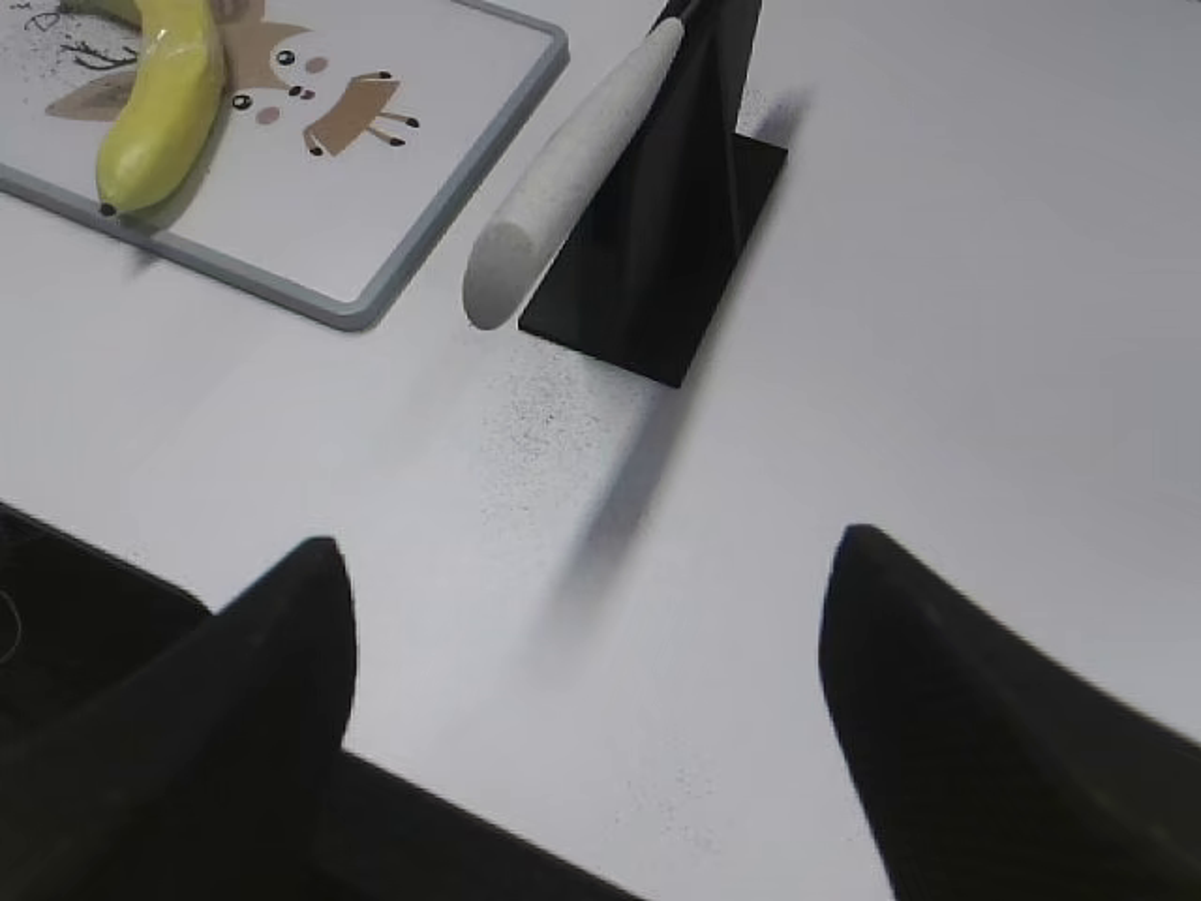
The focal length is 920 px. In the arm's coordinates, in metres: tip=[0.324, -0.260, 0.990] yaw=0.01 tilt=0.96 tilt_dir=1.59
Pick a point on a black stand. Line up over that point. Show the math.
Black stand: pixel (631, 291)
Going straight down, the gripper lands at: (599, 821)
Offset right in the picture ≈ 0.017 m
Offset up in the picture ≈ 0.190 m
Picture right, in the arm's axes = (cos(yaw), sin(yaw)) = (cos(0.01), sin(0.01)) = (1.000, 0.010)
Picture up, in the arm's axes = (-sin(yaw), cos(yaw)) = (-0.010, 1.000)
Move = offset right × picture right + offset up × picture up = 0.017 × (1.000, 0.010) + 0.190 × (-0.010, 1.000) = (0.015, 0.190) m
Target = tip + move = (0.324, -0.260) + (0.015, 0.190) = (0.339, -0.070) m
Distance to move = √(0.015² + 0.190²) = 0.191 m
Lined up before moving (within 0.02 m)? 0.191 ≥ 0.02, so no
